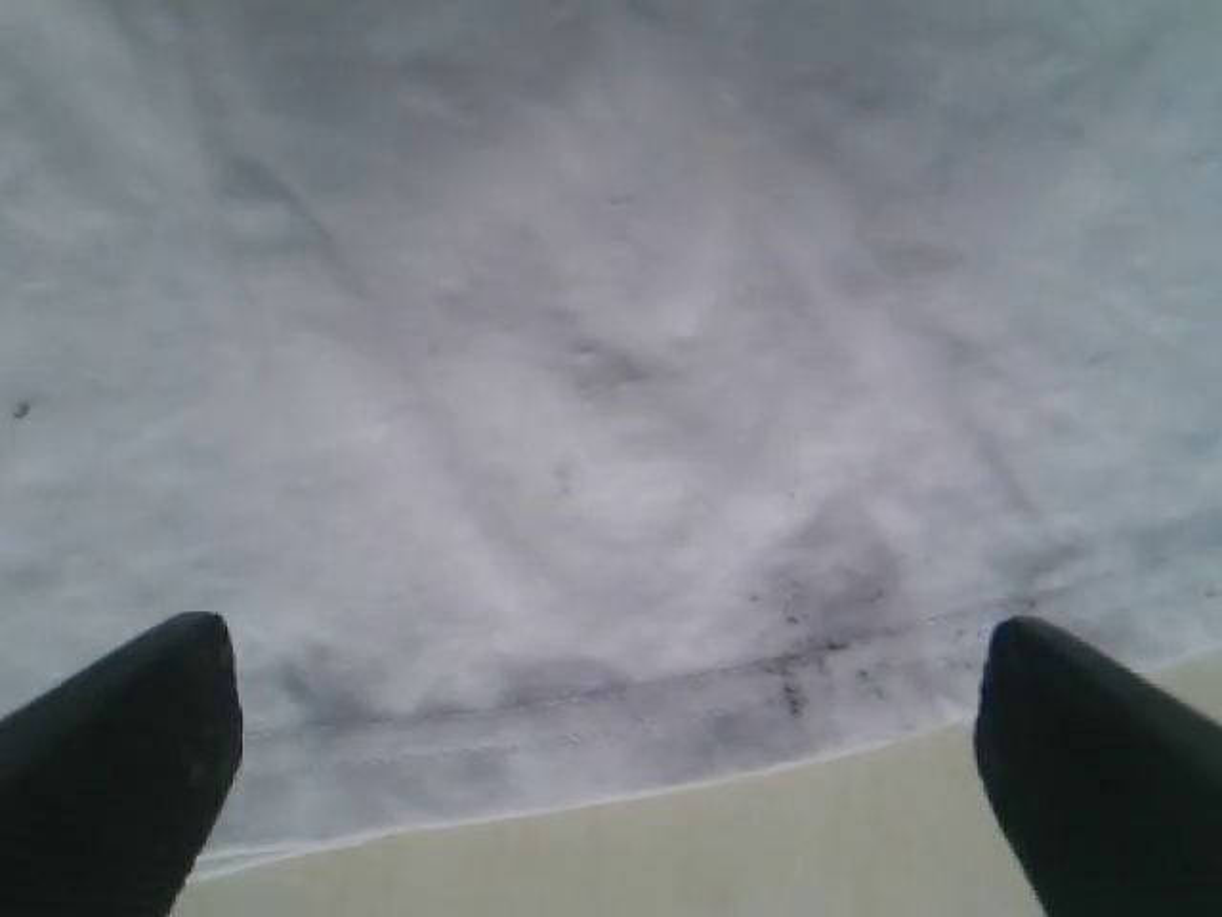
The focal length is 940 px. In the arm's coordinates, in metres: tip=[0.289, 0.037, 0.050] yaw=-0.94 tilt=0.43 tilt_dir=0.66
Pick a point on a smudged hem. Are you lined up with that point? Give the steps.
Smudged hem: at (571, 734)
Where the gripper would land: (602, 606)
Offset right in the picture ≈ -0.006 m
Offset up in the picture ≈ -0.025 m
Picture right, in the arm's axes = (cos(yaw), sin(yaw)) = (cos(-0.94), sin(-0.94)) = (0.590, -0.808)
Picture up, in the arm's axes = (-sin(yaw), cos(yaw)) = (0.808, 0.590)
Move = offset right × picture right + offset up × picture up = -0.006 × (0.590, -0.808) + (-0.025) × (0.808, 0.590) = (-0.024, -0.010) m
Target = tip + move = (0.289, 0.037) + (-0.024, -0.010) = (0.265, 0.027) m
Distance to move = √((-0.024)² + (-0.010)²) = 0.026 m
Lined up (within 0.02 m)? 0.026 ≥ 0.02, so no
